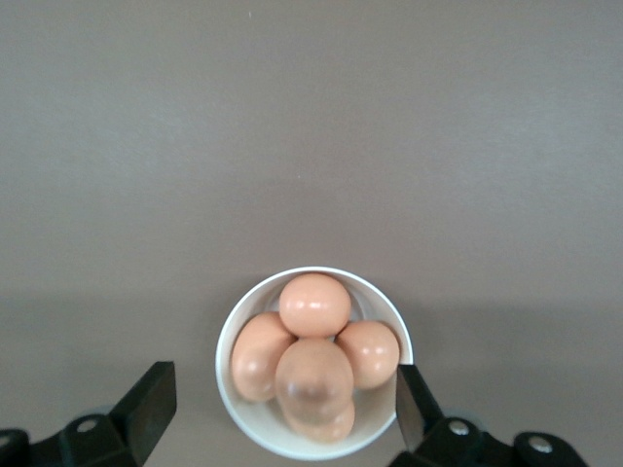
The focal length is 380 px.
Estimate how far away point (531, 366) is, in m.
0.27
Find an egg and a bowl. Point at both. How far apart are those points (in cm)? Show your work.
Egg: at (263, 341), depth ≈ 23.0 cm
Bowl: at (260, 420), depth ≈ 23.5 cm
Gap in the image plane ≈ 5.2 cm
Depth gap = 23.5 - 23.0 = 0.5 cm
Straight-line distance = √(gap in the image plane² + depth gap²) = √(5.2² + 0.5²) = 5.2 cm
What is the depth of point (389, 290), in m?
0.27
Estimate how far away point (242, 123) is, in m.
0.27
